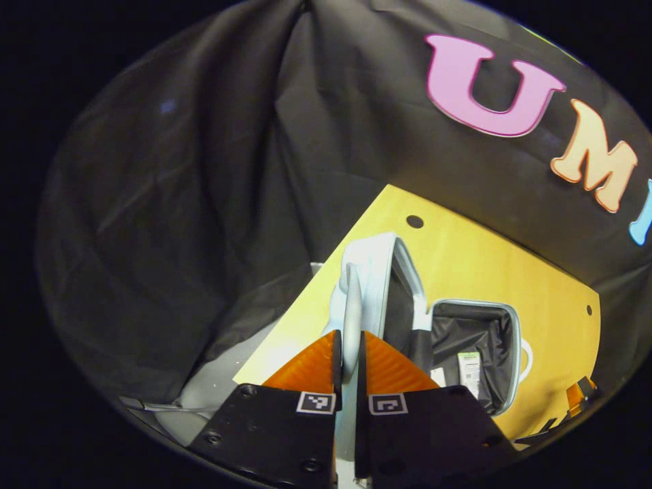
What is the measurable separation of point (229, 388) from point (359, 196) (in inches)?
47.86

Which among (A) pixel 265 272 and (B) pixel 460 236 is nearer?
(B) pixel 460 236

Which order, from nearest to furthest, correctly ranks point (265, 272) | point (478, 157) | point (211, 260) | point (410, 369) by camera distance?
point (410, 369)
point (478, 157)
point (211, 260)
point (265, 272)

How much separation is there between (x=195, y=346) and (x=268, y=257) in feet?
2.01

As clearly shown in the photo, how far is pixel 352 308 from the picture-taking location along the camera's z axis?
0.459 feet

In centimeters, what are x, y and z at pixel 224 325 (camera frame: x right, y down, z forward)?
(-49.4, 42.7, 88.9)

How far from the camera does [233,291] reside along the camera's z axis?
0.86m

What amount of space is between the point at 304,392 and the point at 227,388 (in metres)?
1.17

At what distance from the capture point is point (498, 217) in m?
0.52

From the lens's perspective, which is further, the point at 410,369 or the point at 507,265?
the point at 507,265

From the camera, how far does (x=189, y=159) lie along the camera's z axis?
453 millimetres

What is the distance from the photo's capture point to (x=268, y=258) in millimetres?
940

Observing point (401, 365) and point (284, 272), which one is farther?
point (284, 272)

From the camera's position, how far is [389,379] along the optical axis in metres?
0.08

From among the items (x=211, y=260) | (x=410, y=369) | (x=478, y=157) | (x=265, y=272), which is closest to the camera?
(x=410, y=369)

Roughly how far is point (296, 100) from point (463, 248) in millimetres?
731

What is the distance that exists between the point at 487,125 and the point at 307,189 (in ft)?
2.27

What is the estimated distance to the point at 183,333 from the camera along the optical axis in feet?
2.23

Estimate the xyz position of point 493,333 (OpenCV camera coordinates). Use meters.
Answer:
(0.361, 0.226, 0.334)

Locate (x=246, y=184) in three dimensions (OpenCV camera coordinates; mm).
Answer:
(-269, -226, 671)

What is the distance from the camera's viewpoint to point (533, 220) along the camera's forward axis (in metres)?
0.43

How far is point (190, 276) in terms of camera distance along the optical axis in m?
0.64

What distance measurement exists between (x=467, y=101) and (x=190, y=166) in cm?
70.4
